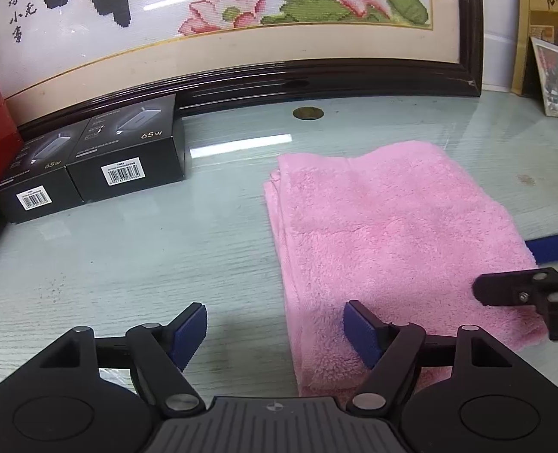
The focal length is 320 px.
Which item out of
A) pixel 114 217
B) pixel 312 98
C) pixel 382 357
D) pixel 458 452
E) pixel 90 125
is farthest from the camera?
pixel 312 98

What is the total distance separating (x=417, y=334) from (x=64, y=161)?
0.983ft

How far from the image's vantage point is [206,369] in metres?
0.165

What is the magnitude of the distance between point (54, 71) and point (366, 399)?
18.28 inches

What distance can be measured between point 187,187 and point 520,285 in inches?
10.33

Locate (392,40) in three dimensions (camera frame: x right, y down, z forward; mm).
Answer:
(150, -246, 353)

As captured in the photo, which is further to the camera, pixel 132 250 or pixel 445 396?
pixel 132 250

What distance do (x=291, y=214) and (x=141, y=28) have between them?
299 mm

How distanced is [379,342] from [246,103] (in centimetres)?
34.7

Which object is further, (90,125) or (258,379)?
(90,125)

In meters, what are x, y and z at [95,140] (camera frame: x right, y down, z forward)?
(-0.172, -0.082, 0.260)

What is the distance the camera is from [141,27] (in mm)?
305

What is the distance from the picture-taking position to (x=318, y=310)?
0.563 ft

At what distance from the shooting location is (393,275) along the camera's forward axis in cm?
17.9

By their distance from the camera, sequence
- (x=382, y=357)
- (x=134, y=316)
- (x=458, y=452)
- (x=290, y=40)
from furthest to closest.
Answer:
(x=290, y=40) → (x=134, y=316) → (x=382, y=357) → (x=458, y=452)

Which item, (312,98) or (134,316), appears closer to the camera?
(134,316)

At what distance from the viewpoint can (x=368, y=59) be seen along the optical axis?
1.196 ft

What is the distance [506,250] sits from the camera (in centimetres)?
17.4

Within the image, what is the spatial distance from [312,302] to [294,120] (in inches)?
9.50

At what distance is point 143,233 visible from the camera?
0.241 m

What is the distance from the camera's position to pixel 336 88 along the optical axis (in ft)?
1.248

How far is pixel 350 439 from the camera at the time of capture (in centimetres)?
4.9

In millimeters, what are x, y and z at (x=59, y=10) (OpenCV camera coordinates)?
(-276, -277, 262)
